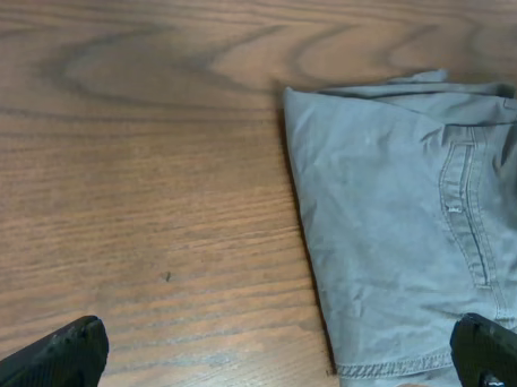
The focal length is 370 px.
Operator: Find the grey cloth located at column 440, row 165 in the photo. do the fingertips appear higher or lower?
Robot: lower
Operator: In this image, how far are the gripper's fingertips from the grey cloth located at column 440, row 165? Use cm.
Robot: 34.4
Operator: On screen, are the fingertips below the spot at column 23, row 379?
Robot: no
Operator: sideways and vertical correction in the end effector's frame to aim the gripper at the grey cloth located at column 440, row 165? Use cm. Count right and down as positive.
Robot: 16.7, 6.1
